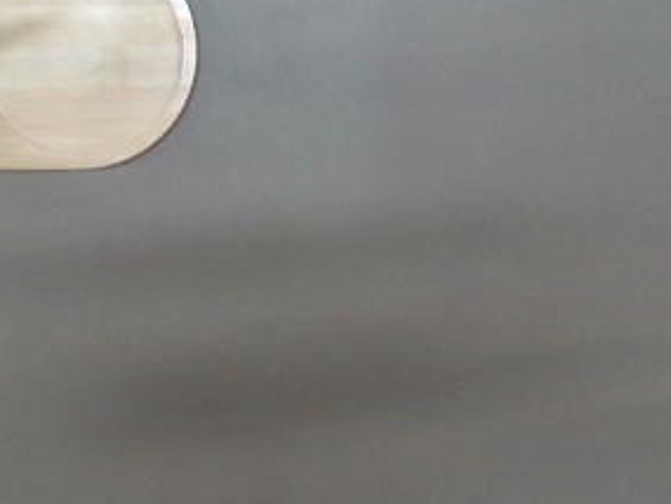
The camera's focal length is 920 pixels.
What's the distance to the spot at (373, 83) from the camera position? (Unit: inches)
Depth: 21.0 inches.

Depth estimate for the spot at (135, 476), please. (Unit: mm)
570 millimetres.

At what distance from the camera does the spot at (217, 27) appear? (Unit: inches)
It's roughly 20.5 inches from the lens.

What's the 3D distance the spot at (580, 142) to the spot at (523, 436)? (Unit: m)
0.188 metres or so.

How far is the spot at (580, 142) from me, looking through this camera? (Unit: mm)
About 554 millimetres from the camera.

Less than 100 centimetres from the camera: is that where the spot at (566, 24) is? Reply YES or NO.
YES.

